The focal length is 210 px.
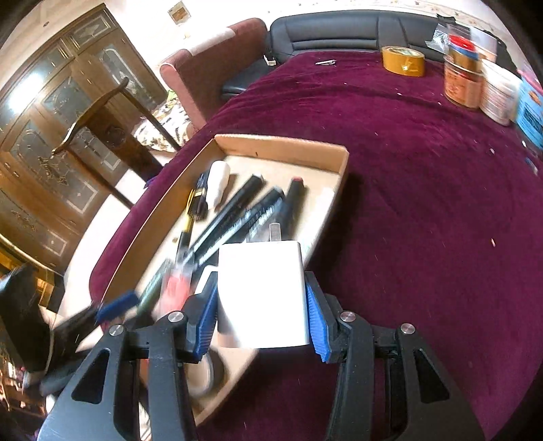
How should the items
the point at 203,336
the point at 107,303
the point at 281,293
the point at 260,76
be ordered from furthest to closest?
the point at 260,76, the point at 107,303, the point at 281,293, the point at 203,336

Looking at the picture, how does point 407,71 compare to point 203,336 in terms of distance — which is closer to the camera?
point 203,336

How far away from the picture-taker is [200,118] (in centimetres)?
124.1

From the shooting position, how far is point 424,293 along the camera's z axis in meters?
0.127

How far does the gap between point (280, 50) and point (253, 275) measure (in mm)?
1627

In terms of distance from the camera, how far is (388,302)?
0.451 feet

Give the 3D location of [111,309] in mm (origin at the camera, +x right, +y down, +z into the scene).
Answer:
(-156, 91, 163)

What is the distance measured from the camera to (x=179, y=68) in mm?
896

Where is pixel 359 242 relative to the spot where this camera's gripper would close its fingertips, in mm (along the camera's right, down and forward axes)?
(88, -18, 44)

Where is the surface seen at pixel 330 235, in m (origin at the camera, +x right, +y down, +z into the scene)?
(0.065, 0.013, 0.188)

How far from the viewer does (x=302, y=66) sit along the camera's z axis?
424 mm

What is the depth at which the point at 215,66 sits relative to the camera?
1061 millimetres

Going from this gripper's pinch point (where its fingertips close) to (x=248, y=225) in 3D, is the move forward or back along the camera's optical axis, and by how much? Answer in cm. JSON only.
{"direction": "forward", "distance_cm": 8.1}

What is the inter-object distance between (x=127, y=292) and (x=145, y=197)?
0.594 ft

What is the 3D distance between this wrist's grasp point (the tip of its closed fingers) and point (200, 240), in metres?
0.111

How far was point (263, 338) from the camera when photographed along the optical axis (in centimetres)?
8.4

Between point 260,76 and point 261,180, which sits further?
point 260,76

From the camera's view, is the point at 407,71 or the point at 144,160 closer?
the point at 407,71

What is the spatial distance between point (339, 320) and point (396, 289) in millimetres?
107

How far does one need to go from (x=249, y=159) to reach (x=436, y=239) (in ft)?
0.822

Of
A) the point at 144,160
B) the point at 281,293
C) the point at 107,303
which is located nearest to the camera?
the point at 281,293

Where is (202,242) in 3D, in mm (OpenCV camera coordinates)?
(-62, 22, 215)

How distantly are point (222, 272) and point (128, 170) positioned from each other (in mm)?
3006

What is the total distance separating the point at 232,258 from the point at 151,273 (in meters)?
0.196

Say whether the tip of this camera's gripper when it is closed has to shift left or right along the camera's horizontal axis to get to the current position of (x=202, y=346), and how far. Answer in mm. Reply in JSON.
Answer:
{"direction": "left", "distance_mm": 23}

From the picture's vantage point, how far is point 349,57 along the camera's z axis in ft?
1.294

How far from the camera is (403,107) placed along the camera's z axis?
0.237 metres
